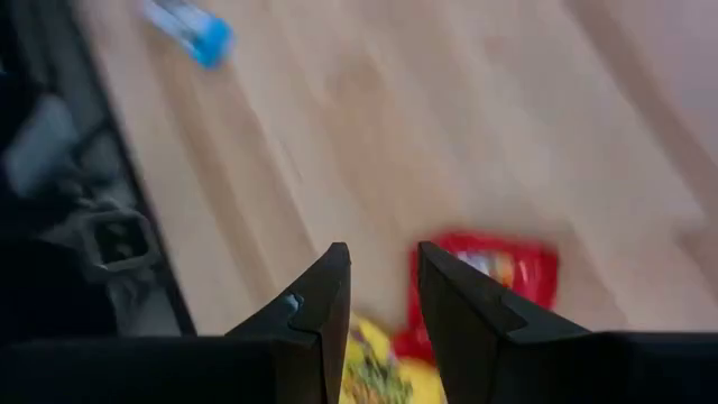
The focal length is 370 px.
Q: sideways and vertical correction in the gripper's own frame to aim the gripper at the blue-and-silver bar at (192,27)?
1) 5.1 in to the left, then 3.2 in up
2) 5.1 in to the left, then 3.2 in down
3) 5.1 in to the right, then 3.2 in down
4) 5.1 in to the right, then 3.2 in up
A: 1
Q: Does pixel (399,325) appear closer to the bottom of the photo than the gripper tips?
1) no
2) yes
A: 2
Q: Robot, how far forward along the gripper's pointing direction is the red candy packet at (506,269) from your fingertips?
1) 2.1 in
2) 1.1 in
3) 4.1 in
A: 1
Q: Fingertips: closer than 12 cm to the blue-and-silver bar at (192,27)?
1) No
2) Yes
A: 1
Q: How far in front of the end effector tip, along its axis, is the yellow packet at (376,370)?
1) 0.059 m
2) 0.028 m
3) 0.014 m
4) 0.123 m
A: 1
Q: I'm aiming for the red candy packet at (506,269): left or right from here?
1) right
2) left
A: 1
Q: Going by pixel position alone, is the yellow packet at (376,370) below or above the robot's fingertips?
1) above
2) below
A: 2
